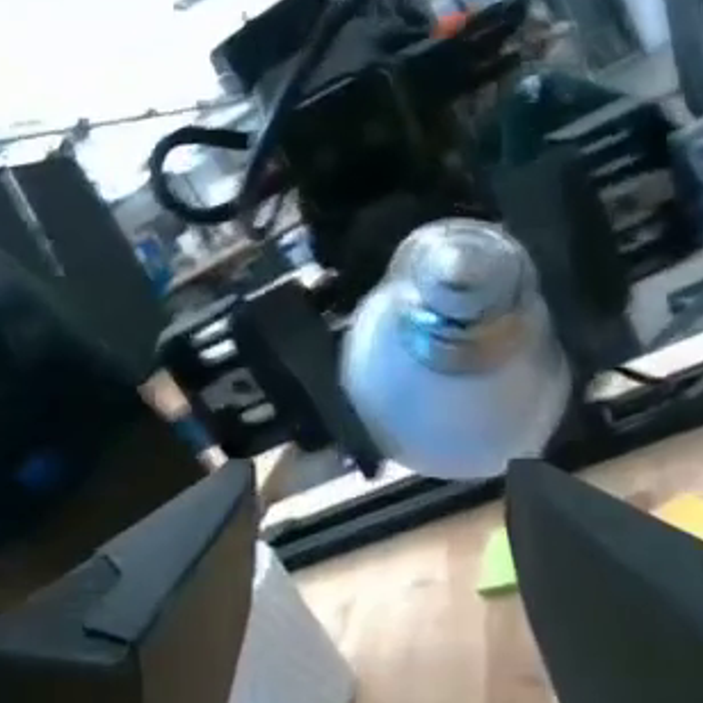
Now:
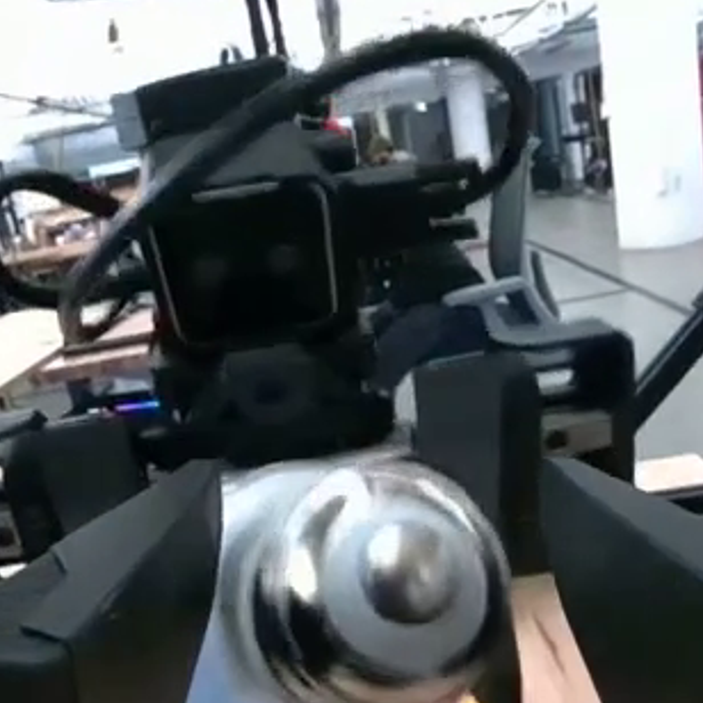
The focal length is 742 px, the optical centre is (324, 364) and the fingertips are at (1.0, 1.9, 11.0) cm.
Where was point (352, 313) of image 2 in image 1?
[440, 155]
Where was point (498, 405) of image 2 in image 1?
[559, 188]
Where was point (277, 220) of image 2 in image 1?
[360, 104]
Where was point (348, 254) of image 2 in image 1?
[425, 112]
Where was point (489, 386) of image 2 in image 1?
[549, 175]
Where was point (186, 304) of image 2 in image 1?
[316, 188]
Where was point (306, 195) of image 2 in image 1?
[376, 77]
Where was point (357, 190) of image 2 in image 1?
[413, 60]
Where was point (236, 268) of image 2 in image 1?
[343, 149]
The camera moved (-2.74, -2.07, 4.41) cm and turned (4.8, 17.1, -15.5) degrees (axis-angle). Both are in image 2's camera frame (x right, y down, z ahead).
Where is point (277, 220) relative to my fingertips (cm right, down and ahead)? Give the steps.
Same point in image 1: (360, 104)
Lens distortion: small
Corrected for the turn = (360, 104) rotated by (-4.8, -17.1, 15.5) degrees = (200, 157)
Parallax in x = 200 - 277 = -77 px
Pixels from centre = 200 - 324 = -124 px
Depth = (focal length × move right - pixels from centre × move ahead) / parallax = (742 × (-2.74) - (-124) × 4.41) / (-77) = (-2033.08 - (-546.84)) / (-77) = -1486.24 / (-77) = 19.3 cm
Right of the camera = (x - centre x) × depth / focal length = (277 - 324) × 19.3 / 742 = -1.2 cm
Down from the camera = (y - centre y) × depth / focal length = (220 - 364) × 19.3 / 742 = -3.7 cm
Offset = (right, down, depth) - fingertips = (-1.2, -3.7, 19.3) - (1.0, 1.9, 11.0) = (-2.2, -5.6, 8.3) cm
Would closing now pinch that exact spot? no
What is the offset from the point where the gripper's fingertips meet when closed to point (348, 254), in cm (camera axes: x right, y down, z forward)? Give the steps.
Same point in image 1: (425, 112)
Lens distortion: small
Corrected for the turn = (425, 112) rotated by (-4.8, -17.1, 15.5) degrees = (259, 186)
Parallax in x = 259 - 348 = -89 px
Pixels from centre = 259 - 324 = -65 px
Depth = (focal length × move right - pixels from centre × move ahead) / parallax = (742 × (-2.74) - (-65) × 4.41) / (-89) = (-2033.08 - (-286.65)) / (-89) = -1746.43 / (-89) = 19.6 cm
Right of the camera = (x - centre x) × depth / focal length = (348 - 324) × 19.6 / 742 = 0.6 cm
Down from the camera = (y - centre y) × depth / focal length = (254 - 364) × 19.6 / 742 = -2.9 cm
Offset = (right, down, depth) - fingertips = (0.6, -2.9, 19.6) - (1.0, 1.9, 11.0) = (-0.4, -4.8, 8.6) cm
Would closing now pinch that exact spot? no
